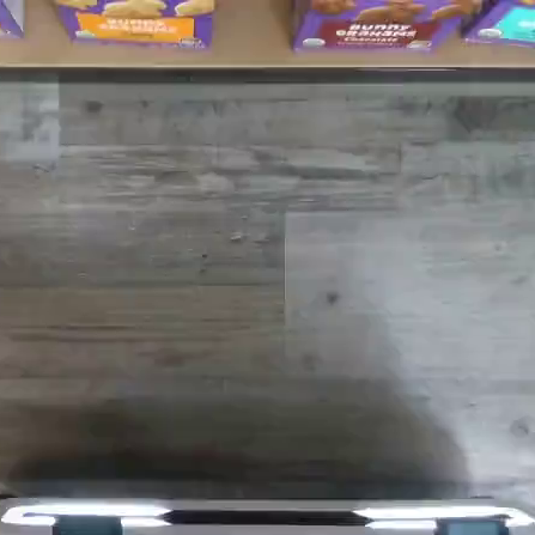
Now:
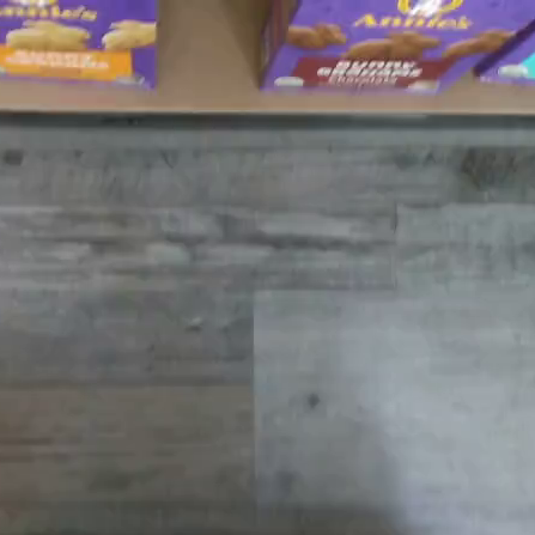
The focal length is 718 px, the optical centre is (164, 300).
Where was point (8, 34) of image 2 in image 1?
[106, 5]
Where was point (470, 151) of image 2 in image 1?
[460, 99]
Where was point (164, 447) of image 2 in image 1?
[213, 334]
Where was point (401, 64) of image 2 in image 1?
[399, 26]
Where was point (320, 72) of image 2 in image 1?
[337, 33]
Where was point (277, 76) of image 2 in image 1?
[304, 37]
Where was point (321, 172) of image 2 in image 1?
[339, 116]
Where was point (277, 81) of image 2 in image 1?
[304, 42]
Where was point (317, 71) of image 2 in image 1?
[336, 32]
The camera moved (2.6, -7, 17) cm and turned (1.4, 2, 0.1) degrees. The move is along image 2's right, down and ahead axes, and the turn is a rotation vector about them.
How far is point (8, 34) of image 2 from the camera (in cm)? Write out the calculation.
Match in image 1: (106, 5)
Lens distortion: small
Without the rotation = (106, 5) rotated by (-1.4, -2, -0.1) degrees = (81, 24)
Disparity in x = 81 − 8 = 73 px
Pixels from centre = 81 − 164 = -83 px
Depth = (focal length × move right − pixels from centre × move ahead) ÷ disparity = (718 × 2.6 − (-83) × 17) ÷ 73 = (1866.8 − (-1411)) ÷ 73 = 3277.8 ÷ 73 = 44.9 cm
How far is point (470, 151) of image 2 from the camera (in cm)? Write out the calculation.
Match in image 1: (460, 99)
Lens distortion: small
Without the rotation = (460, 99) rotated by (-1.4, -2, -0.1) degrees = (429, 120)
Disparity in x = 429 − 470 = -41 px
Pixels from centre = 429 − 164 = 265 px
Depth = (focal length × move right − pixels from centre × move ahead) ÷ disparity = (718 × 2.6 − 265 × 17) ÷ (-41) = (1866.8 − 4505) ÷ (-41) = -2638.2 ÷ (-41) = 64.3 cm
